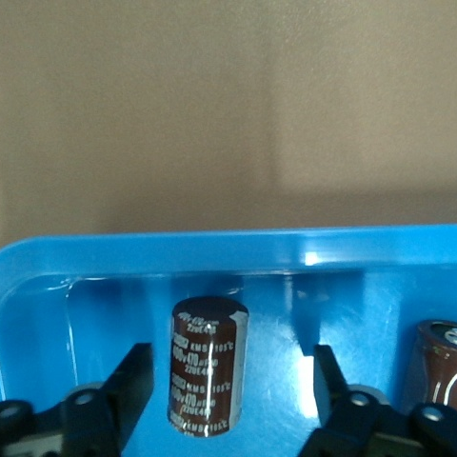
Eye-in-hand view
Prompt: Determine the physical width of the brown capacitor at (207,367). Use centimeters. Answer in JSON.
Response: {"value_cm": 2.7}

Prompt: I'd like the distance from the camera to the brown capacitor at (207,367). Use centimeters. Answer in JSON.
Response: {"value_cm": 13.1}

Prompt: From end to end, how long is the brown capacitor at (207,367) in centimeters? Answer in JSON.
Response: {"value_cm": 5.2}

